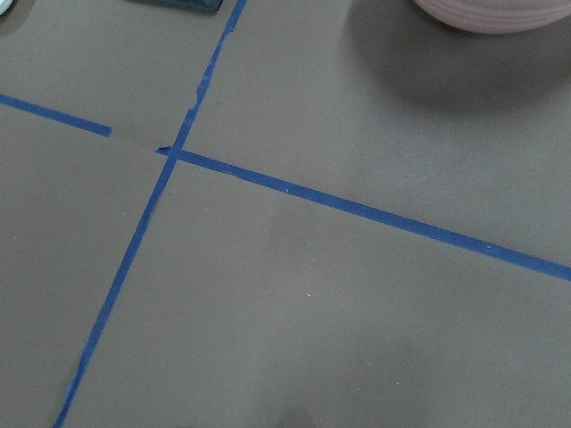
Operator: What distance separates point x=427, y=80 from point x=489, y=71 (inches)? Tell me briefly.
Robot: They're about 2.0 inches apart.
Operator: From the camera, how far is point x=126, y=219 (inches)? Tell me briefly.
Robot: 14.6 inches, roughly.
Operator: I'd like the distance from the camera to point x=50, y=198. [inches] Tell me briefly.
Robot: 15.3 inches.
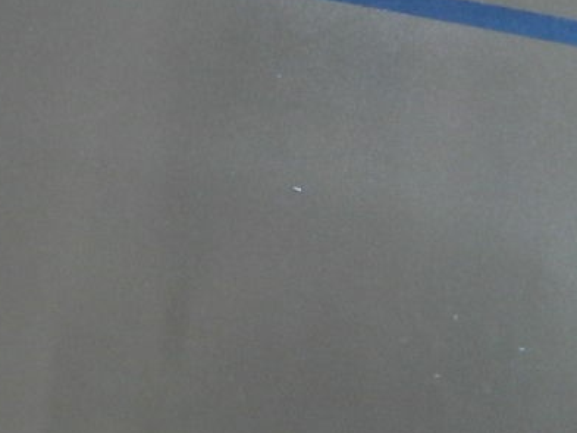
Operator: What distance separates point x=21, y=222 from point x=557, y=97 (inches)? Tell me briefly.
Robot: They're about 7.6 inches apart.
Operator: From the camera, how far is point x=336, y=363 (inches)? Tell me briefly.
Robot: 8.8 inches, roughly.
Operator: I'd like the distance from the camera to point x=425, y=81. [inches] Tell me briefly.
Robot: 9.6 inches.
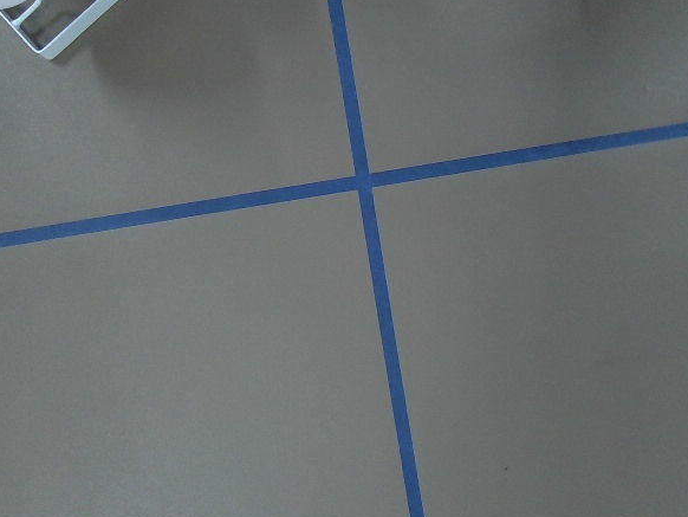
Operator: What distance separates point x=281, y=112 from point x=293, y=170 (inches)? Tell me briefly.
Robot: They're about 1.6 inches apart.
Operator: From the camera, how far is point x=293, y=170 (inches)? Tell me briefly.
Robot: 15.3 inches, roughly.
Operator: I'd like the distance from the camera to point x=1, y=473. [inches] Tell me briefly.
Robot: 15.5 inches.
